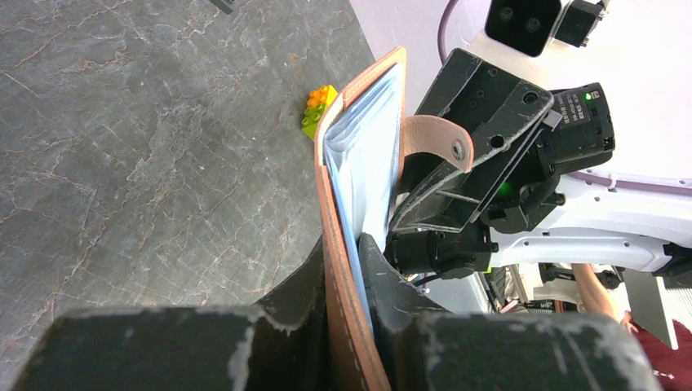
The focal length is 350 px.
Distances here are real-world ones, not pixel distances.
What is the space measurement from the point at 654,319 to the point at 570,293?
40.2cm

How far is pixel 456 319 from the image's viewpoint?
3.4 centimetres

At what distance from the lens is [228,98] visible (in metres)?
0.332

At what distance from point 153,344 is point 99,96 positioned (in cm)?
26.6

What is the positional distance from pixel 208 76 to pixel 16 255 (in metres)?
0.199

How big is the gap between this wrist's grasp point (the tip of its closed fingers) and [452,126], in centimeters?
7.8

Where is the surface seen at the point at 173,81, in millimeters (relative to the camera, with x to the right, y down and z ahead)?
(-146, -94, 286)

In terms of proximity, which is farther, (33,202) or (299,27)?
(299,27)

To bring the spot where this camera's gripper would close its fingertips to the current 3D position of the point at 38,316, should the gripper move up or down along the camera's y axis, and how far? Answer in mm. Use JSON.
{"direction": "down", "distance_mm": 46}

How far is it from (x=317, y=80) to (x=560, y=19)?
1.053 feet

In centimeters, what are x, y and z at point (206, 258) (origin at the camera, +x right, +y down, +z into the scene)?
(-11.6, 5.0, 27.9)

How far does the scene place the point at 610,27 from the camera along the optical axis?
1.788ft

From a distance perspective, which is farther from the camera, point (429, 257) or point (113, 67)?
point (429, 257)

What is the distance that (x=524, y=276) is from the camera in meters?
1.379

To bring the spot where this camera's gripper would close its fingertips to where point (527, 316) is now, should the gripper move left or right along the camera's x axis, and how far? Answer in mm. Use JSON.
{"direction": "right", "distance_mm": 19}

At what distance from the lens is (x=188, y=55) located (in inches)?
11.99

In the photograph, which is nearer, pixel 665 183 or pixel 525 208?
pixel 525 208

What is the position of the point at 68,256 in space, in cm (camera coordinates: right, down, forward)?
(-16.5, 3.5, 20.4)

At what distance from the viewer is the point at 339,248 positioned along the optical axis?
7.8 centimetres

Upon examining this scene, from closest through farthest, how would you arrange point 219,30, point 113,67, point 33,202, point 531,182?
point 33,202
point 113,67
point 531,182
point 219,30

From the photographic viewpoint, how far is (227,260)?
0.970 ft

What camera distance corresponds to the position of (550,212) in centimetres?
34.6

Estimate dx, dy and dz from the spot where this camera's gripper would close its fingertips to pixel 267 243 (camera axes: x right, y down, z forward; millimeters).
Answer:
(-79, 26, 188)

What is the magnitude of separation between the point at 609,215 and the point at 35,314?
464 millimetres

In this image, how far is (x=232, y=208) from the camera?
1.020 ft

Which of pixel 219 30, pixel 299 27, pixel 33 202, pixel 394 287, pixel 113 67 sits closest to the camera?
pixel 394 287

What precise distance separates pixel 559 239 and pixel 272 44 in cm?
41.5
